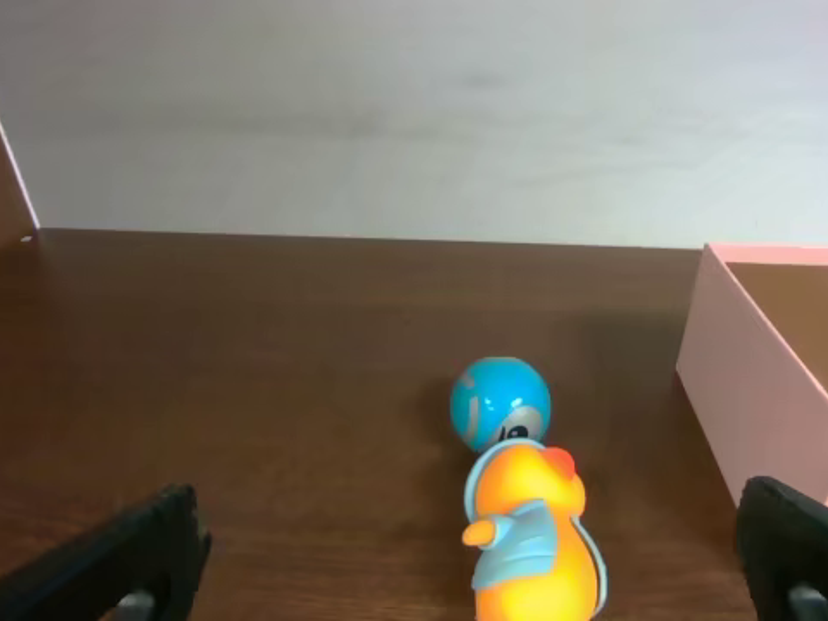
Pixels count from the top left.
1. How far apart are the fingertips and the duck near (x=540, y=575)? Roughly is fine. Write numbers in words.
Fifteen centimetres
2. Does the blue ball lie closer than 40 centimetres to the tips of the claw? Answer yes or no.
Yes
